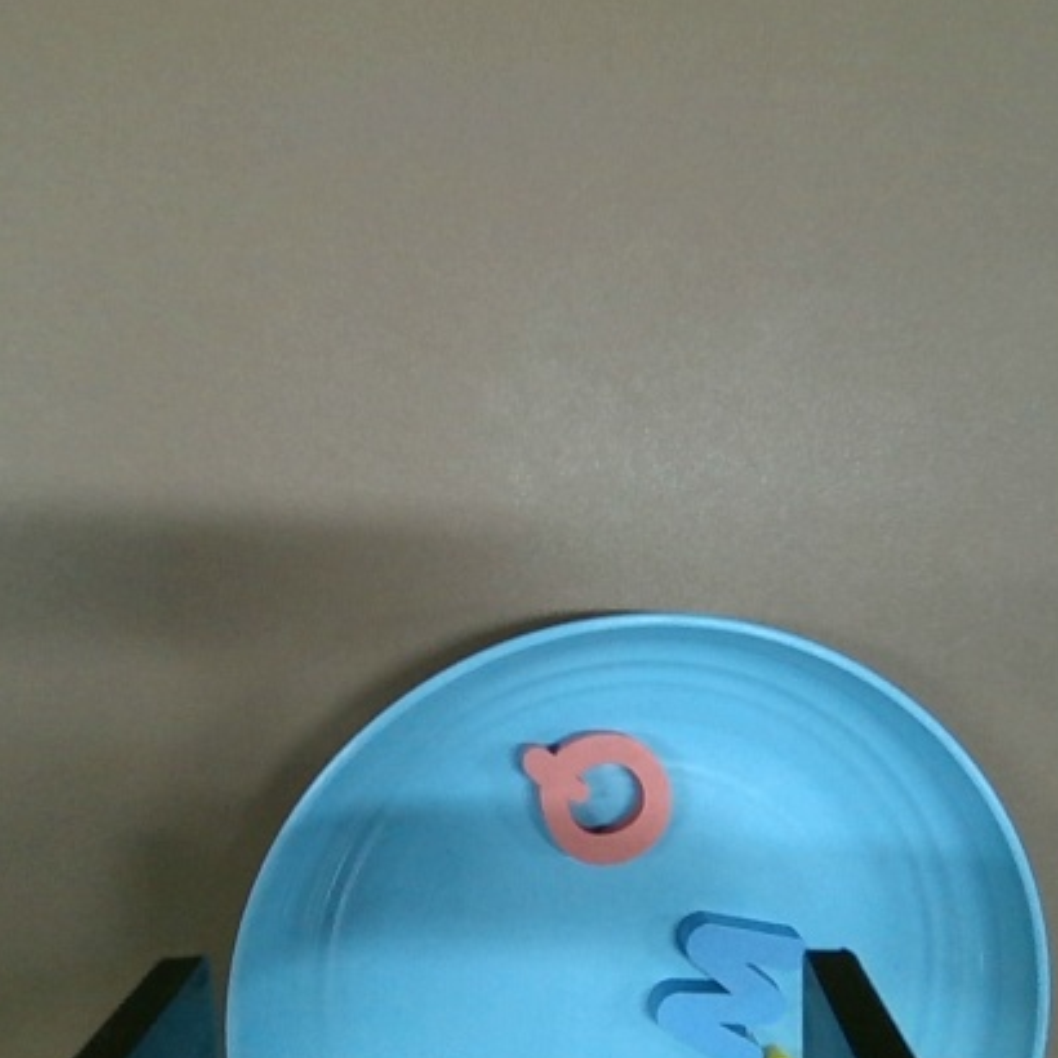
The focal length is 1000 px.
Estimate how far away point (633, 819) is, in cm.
24.6
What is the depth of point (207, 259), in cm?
23.6
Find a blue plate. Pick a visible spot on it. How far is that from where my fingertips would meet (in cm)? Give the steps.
Where the fingertips would meet: at (509, 966), depth ≈ 16.4 cm
Blue plate: at (447, 1048), depth ≈ 24.8 cm
Forward = object depth - fingertip depth = 24.8 - 16.4 = 8.4 cm
Right of the fingertips ≈ -2.1 cm
Down from the fingertips ≈ 5.2 cm
Straight-line distance = √(forward² + right² + down²) = √(8.4² + (-2.1)² + 5.2²) = 10.1 cm
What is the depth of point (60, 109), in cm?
23.1
